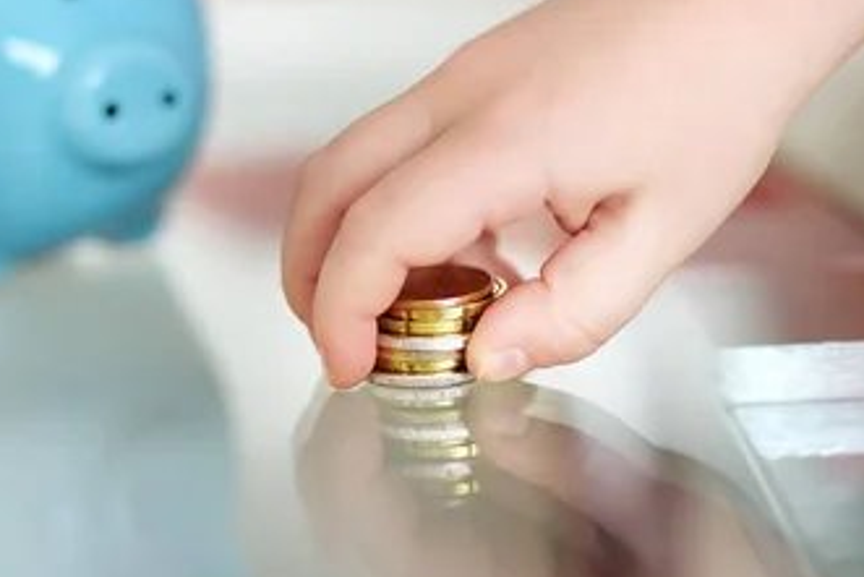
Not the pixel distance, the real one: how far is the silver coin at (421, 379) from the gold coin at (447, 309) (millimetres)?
18 mm

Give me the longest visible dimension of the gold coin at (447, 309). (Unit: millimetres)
24 mm

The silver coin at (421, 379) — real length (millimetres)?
22 mm

